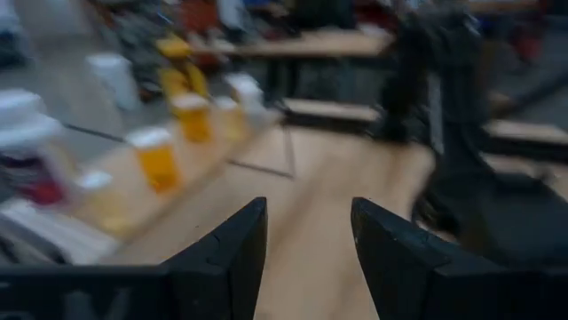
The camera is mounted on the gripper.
| measured depth of point [309, 44] | 2424mm |
| measured depth of point [384, 250] | 78mm |
| measured depth of point [343, 218] | 508mm |
| measured depth of point [330, 100] | 3407mm |
| measured depth of point [114, 14] | 3625mm |
| measured depth of point [289, 106] | 993mm |
